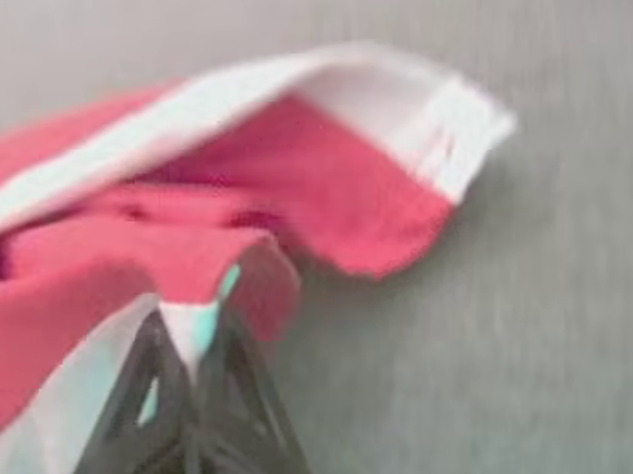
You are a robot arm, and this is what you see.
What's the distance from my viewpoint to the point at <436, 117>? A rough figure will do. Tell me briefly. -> 21 cm from the camera.
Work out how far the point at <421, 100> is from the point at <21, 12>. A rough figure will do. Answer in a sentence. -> It's about 26 cm.
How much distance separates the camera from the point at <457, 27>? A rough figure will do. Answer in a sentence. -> Its depth is about 26 cm.
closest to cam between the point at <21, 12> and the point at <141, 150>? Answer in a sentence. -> The point at <141, 150> is closest.
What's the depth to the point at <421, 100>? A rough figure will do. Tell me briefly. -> About 21 cm from the camera.
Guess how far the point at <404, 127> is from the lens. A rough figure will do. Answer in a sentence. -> Its depth is about 21 cm.
